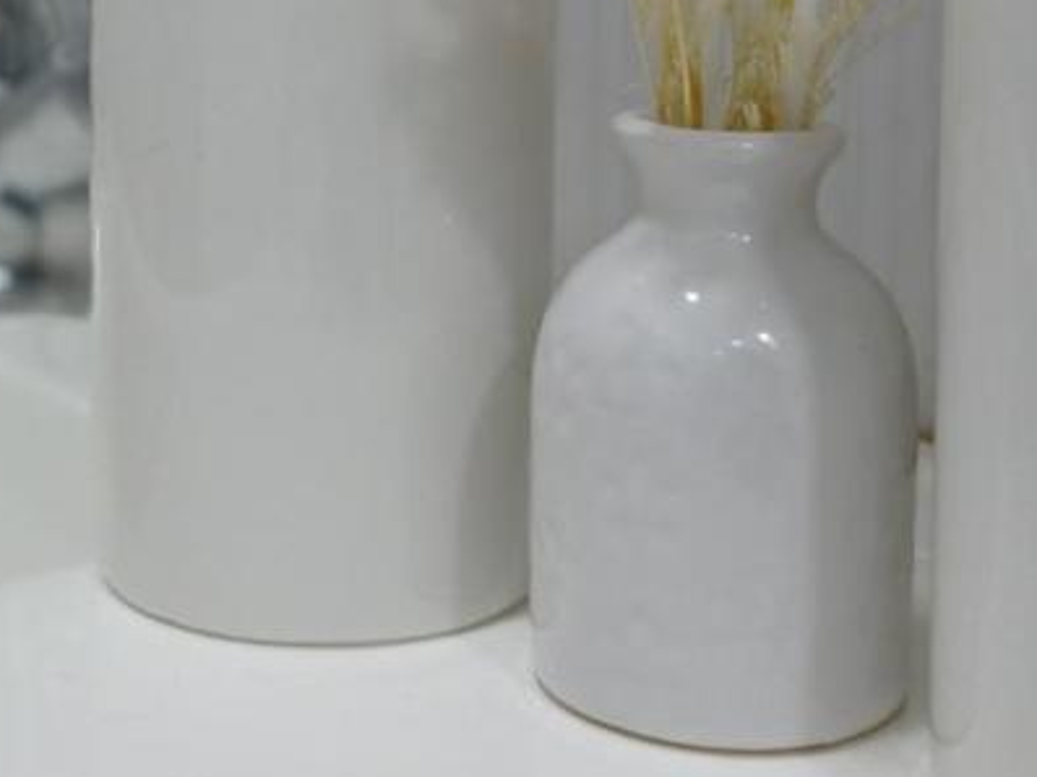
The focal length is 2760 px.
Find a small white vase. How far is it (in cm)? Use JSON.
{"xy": [723, 457], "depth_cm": 36.2}
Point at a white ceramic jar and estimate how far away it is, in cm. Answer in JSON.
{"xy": [319, 256], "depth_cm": 39.9}
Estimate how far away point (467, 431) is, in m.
0.407
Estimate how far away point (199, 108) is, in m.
0.403
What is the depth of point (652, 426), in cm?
36.6
